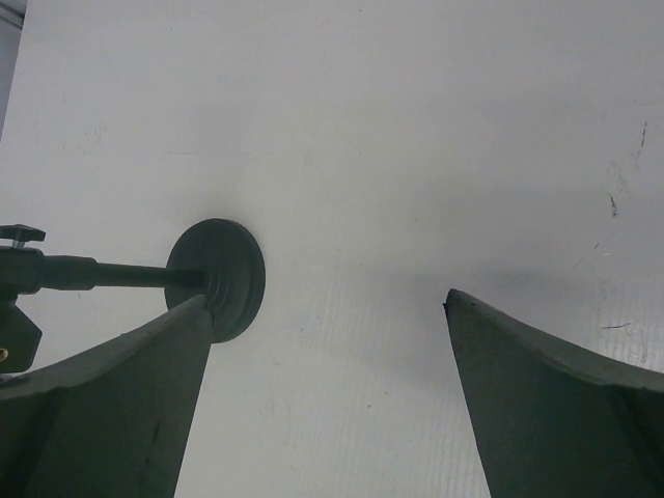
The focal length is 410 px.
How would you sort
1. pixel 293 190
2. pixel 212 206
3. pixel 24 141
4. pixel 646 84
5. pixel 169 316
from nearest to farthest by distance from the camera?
pixel 169 316, pixel 646 84, pixel 293 190, pixel 212 206, pixel 24 141

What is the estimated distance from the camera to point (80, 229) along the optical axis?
49.1 cm

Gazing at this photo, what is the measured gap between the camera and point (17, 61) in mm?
636

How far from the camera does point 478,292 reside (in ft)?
0.851

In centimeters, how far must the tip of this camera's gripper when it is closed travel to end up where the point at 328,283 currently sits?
16.5

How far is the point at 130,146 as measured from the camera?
461mm

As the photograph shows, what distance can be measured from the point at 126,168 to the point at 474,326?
1.492 feet

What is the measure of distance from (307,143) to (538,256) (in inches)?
7.78

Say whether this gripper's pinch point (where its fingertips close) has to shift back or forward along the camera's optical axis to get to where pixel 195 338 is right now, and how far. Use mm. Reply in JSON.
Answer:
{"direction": "back", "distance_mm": 19}

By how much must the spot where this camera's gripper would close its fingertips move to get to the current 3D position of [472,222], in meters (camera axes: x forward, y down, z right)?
(0.117, -0.039, 0.093)

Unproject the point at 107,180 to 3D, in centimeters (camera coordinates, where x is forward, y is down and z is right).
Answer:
(47.5, -8.8, -26.7)

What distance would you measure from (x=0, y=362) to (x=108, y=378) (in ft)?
0.584

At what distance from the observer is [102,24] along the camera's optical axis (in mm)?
522

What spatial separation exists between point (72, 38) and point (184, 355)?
632mm

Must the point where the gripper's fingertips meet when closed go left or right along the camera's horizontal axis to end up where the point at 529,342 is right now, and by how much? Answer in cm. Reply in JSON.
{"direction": "right", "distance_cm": 4.7}

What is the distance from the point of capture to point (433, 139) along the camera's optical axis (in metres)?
0.286

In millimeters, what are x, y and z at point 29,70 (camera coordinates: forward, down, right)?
(612, -281, -463)

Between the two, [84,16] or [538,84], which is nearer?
[538,84]

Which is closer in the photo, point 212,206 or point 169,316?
point 169,316

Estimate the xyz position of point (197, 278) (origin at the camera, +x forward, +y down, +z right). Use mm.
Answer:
(347, 21, -116)

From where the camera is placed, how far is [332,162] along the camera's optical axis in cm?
32.4

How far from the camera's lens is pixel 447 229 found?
273 mm

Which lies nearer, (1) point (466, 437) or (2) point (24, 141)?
(1) point (466, 437)

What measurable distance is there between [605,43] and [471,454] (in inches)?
10.37

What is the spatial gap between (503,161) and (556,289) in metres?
0.087

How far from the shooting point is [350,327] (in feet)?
0.986

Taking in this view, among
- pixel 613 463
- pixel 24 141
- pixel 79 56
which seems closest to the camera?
pixel 613 463
